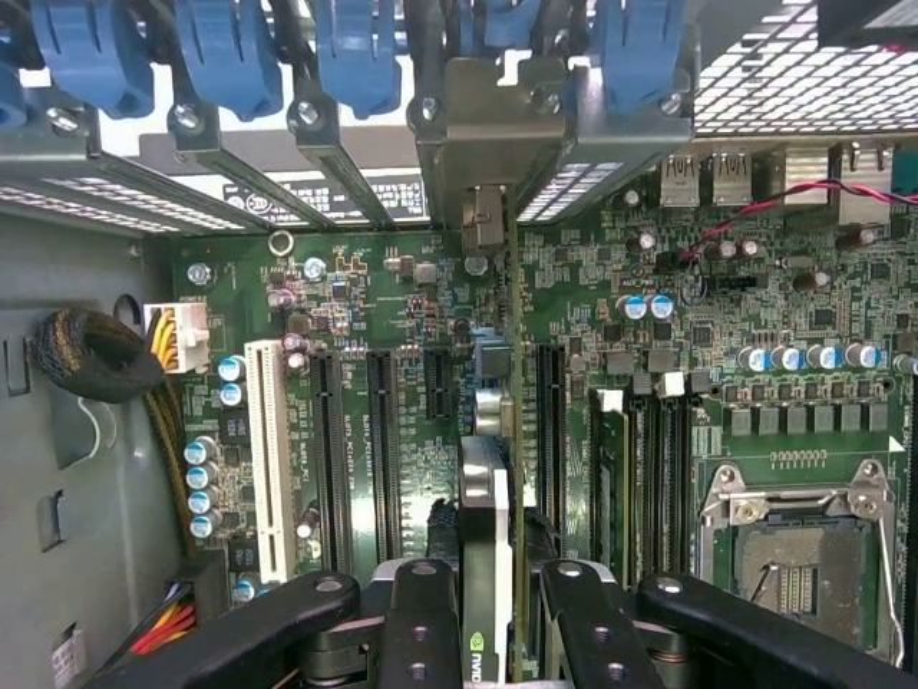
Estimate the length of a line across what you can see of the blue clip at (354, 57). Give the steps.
True size ≈ 1.1 cm
Edges: (319, 61), (394, 54)
Apparent size = √((394 - 319)² + (61 - 54)²) = 75 px
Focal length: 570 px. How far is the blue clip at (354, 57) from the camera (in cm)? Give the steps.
Depth = focal length × true size / apparent size = 570 × 1.1 / 75 = 8.4 cm
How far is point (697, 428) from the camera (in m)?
0.211
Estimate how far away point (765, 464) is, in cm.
21.3
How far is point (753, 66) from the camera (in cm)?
11.7
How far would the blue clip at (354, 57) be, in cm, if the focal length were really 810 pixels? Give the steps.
Depth = focal length × true size / apparent size = 810 × 1.1 / 75 = 11.9 cm
